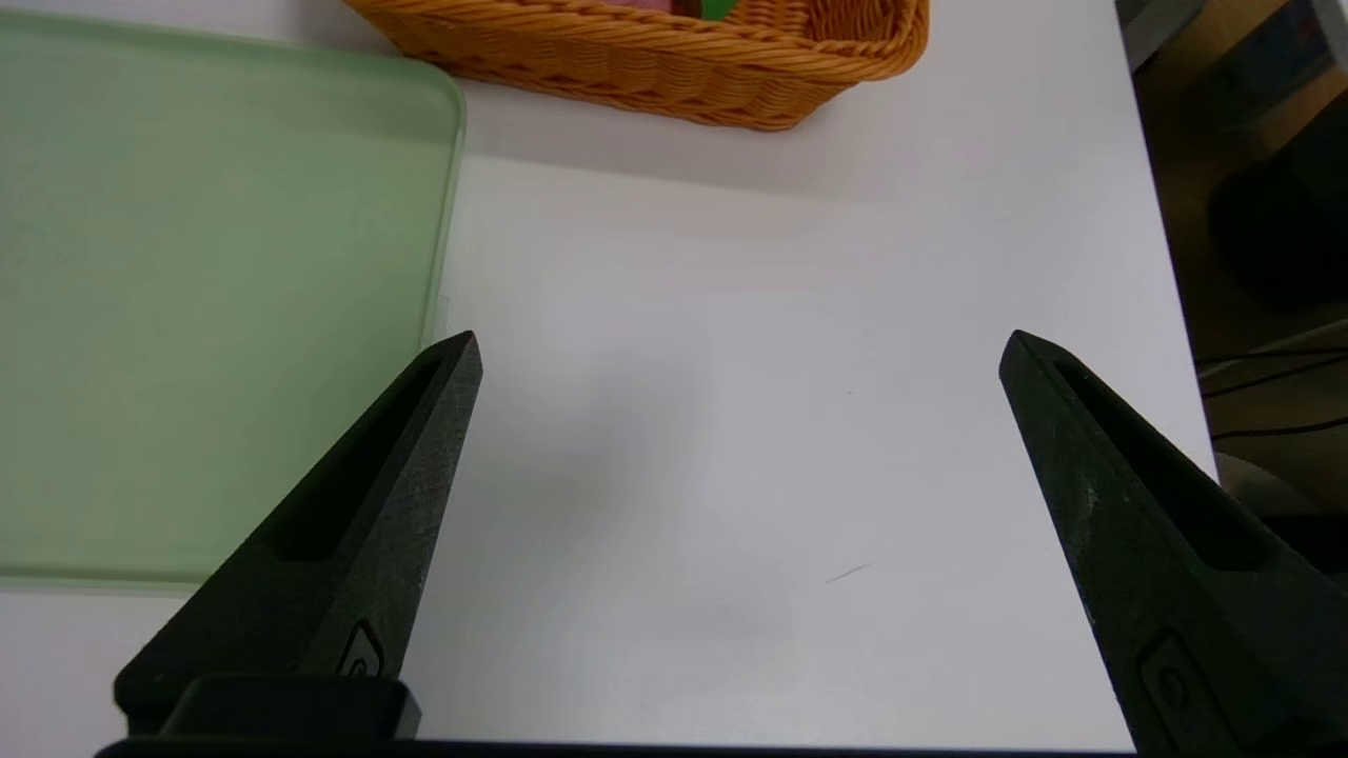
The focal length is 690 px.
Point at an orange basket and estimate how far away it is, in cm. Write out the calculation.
Pixel: (653, 59)
Opposite edges: (437, 65), (913, 65)
Size in pixels = 913 - 437 = 476 px
Real size ≈ 24.2 cm
Depth = focal length × real size / size in pixels = 690 × 24.2 / 476 = 35.1 cm
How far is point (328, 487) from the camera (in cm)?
8.2
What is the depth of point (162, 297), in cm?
30.9
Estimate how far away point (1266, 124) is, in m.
1.361
